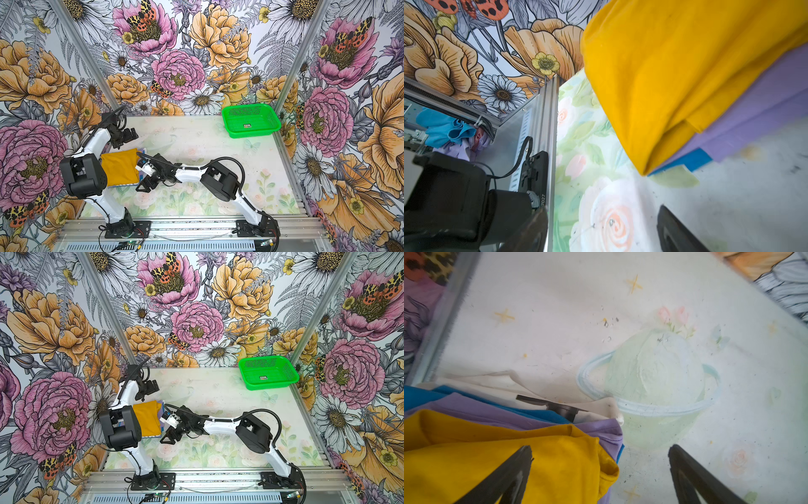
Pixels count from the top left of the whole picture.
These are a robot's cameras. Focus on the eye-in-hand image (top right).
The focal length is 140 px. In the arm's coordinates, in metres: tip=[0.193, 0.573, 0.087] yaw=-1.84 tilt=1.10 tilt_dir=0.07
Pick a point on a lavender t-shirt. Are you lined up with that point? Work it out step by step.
Lavender t-shirt: pixel (764, 98)
Going straight down, the gripper lands at: (638, 216)
Gap right in the picture ≈ 0.110 m
Gap up in the picture ≈ 0.060 m
Picture right, in the arm's axes = (cos(yaw), sin(yaw)) = (cos(-1.84), sin(-1.84)) = (-0.266, -0.964)
Picture up, in the arm's axes = (-sin(yaw), cos(yaw)) = (0.964, -0.266)
Move = gap right × picture right + gap up × picture up = 0.110 × (-0.266, -0.964) + 0.060 × (0.964, -0.266) = (0.029, -0.122) m
Goal = tip + move = (0.193, 0.573) + (0.029, -0.122) = (0.222, 0.451) m
Distance to move = √(0.029² + (-0.122)²) = 0.125 m
Lined up (within 0.02 m)? 0.125 ≥ 0.02, so no
